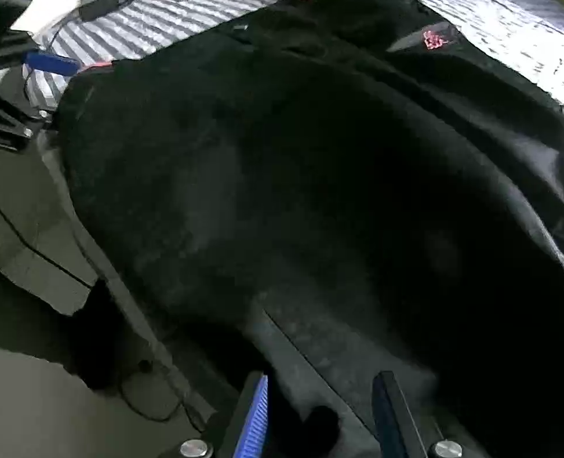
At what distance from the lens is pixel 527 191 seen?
18.8 cm

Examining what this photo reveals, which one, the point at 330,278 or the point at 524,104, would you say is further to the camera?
the point at 524,104

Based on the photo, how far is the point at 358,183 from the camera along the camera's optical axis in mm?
189

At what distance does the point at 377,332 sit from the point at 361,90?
0.14 meters

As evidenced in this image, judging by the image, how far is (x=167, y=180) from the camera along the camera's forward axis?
20.0 centimetres

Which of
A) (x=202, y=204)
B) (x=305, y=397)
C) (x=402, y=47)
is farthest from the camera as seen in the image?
(x=402, y=47)

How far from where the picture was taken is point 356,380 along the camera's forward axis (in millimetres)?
140

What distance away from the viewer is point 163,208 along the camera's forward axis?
190 millimetres

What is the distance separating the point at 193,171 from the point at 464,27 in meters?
0.44

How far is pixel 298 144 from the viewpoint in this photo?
20.9cm

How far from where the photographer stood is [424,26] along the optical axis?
12.67 inches

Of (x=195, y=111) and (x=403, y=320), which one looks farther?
(x=195, y=111)

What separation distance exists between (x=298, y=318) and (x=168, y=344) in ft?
0.20

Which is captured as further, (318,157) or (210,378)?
(318,157)

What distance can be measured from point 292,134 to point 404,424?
17.6 centimetres

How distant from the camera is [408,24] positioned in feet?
1.05

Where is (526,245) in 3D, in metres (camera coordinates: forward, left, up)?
(0.136, -0.110, -0.004)

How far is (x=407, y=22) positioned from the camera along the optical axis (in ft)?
1.06

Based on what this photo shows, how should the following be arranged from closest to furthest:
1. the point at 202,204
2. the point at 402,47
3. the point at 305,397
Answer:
the point at 305,397 → the point at 202,204 → the point at 402,47

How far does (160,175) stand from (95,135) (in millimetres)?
79

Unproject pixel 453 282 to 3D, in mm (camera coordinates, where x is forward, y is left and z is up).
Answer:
(156, -82, -24)

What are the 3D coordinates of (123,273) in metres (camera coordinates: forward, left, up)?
(0.176, 0.084, -0.021)
